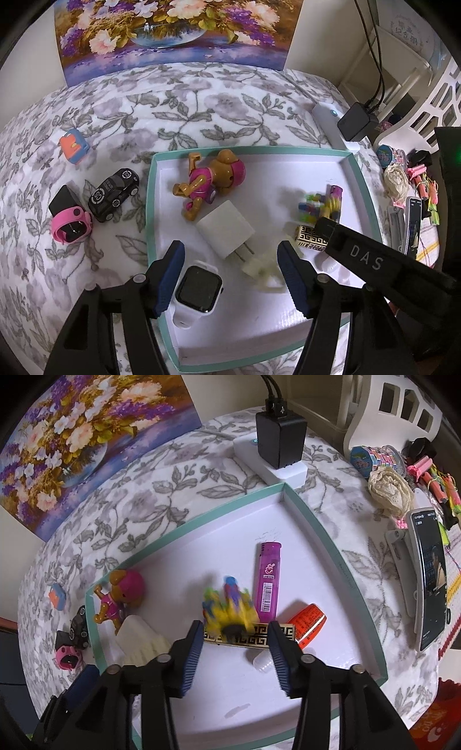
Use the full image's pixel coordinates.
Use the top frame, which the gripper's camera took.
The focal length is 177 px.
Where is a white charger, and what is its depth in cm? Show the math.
Location: (226, 231)
Edge pixels: (210, 212), (239, 246)
Apparent size = √((239 − 210)² + (246 − 212)²) = 45 px
True size ≈ 4.2 cm
Distance = focal length × true size ÷ apparent size = 177 × 4.2 ÷ 45 = 16.5 cm
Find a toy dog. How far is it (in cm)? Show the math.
Location: (207, 182)
Edge pixels: (179, 196), (234, 153)
Apparent size = √((234 − 179)² + (196 − 153)²) = 70 px
True size ≈ 7.1 cm
Distance = focal length × true size ÷ apparent size = 177 × 7.1 ÷ 70 = 18.0 cm
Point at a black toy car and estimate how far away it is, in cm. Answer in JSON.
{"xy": [114, 193], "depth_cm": 16.4}
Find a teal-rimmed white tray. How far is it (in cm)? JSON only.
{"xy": [150, 202], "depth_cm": 16.4}
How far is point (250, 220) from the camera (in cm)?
19.6
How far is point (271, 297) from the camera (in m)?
0.167
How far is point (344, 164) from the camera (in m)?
0.249
